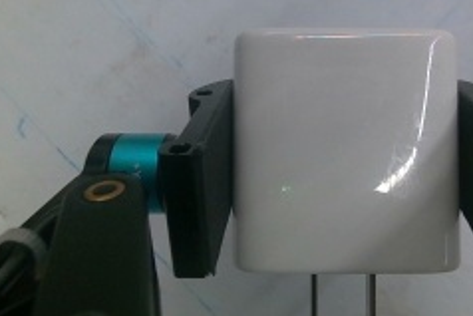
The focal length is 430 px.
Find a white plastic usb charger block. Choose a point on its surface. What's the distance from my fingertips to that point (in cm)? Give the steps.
Where the fingertips would meet: at (339, 138), depth ≈ 11.4 cm
White plastic usb charger block: at (346, 209), depth ≈ 8.8 cm
Forward = object depth − fingertip depth = 8.8 − 11.4 = -2.6 cm
Right of the fingertips ≈ 0.0 cm
Down from the fingertips ≈ 1.3 cm
Straight-line distance = √(forward² + right² + down²) = √((-2.6)² + 0.0² + 1.3²) = 2.9 cm
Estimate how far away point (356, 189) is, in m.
0.088
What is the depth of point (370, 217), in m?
0.088
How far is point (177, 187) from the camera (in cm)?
7.3
